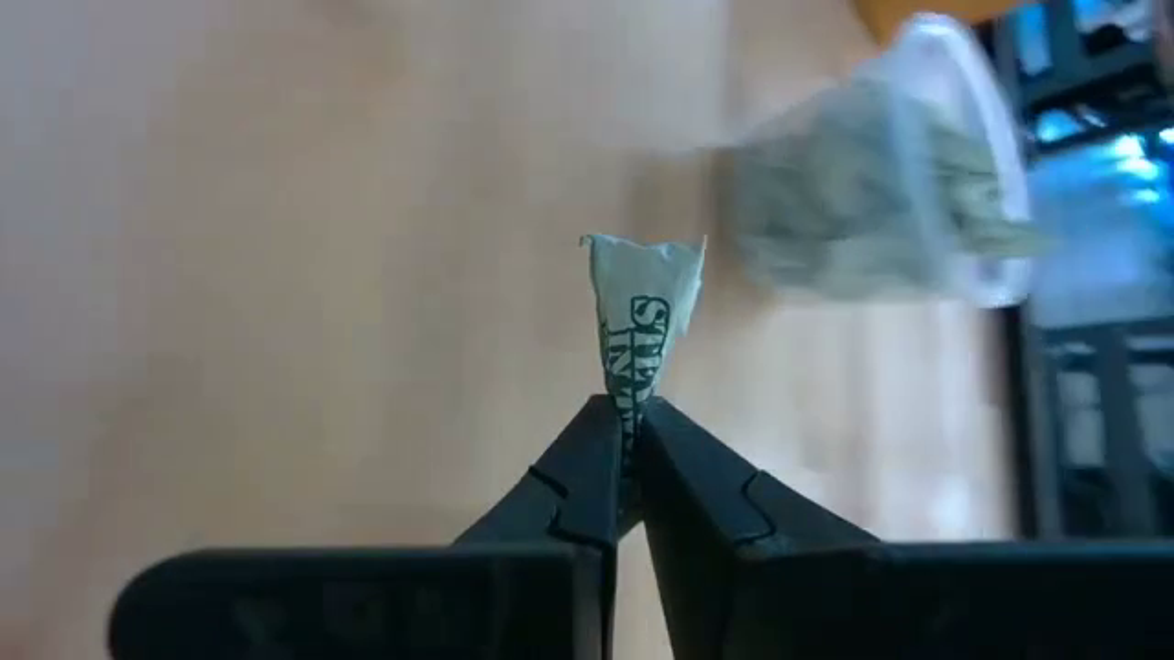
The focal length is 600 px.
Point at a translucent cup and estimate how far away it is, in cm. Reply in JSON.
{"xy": [881, 165], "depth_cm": 19.2}
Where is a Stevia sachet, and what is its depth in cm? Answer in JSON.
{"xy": [644, 321], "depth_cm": 10.6}
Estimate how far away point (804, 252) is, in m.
0.23
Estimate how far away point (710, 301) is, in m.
0.24
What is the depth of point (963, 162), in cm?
20.9
